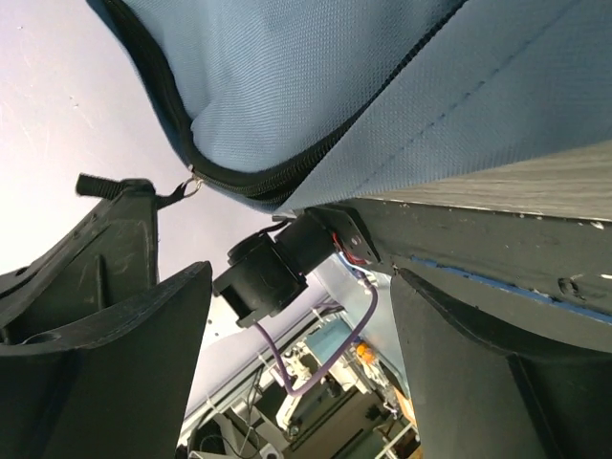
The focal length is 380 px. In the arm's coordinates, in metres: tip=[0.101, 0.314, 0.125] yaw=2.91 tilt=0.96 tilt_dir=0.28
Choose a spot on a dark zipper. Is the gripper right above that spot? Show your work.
Dark zipper: pixel (273, 185)
Spot straight below the gripper: (493, 123)
Offset right in the image ≈ -0.032 m
Offset up in the image ≈ 0.011 m, after correcting for the viewing angle (in raw pixels, the point is below the landing spot)
Image right, in the arm's axes = (cos(yaw), sin(yaw)) = (cos(2.91), sin(2.91)) = (-0.973, 0.230)
Image up, in the arm's axes = (-sin(yaw), cos(yaw)) = (-0.230, -0.973)
Move = offset right * image right + offset up * image up = -0.032 * (-0.973, 0.230) + 0.011 * (-0.230, -0.973) = (0.029, -0.018) m
Goal = tip + move = (0.101, 0.314) + (0.029, -0.018) = (0.130, 0.296) m
Length of the move = sqrt(0.029^2 + (-0.018)^2) = 0.034 m
Lined up (within 0.02 m)? 0.034 >= 0.02, so no
